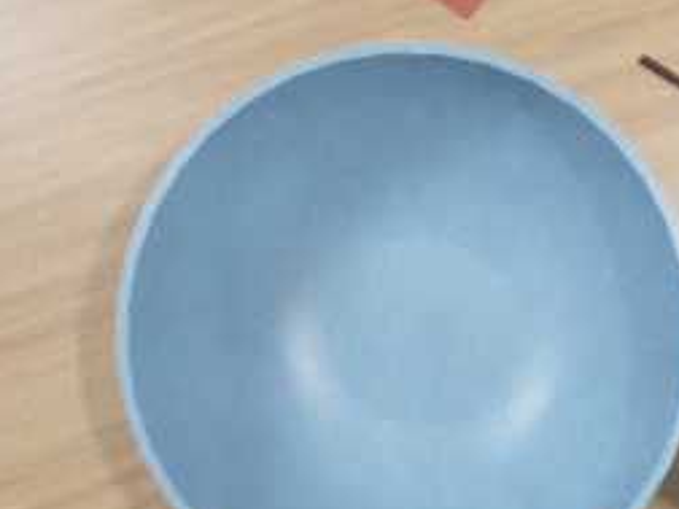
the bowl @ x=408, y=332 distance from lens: 293 millimetres.
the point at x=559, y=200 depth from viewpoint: 273 millimetres.
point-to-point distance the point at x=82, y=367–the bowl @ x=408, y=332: 108 millimetres.
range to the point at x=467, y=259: 292 millimetres.
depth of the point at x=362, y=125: 277 millimetres.
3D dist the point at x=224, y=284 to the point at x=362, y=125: 63 millimetres.
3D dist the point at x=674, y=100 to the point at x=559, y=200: 57 millimetres.
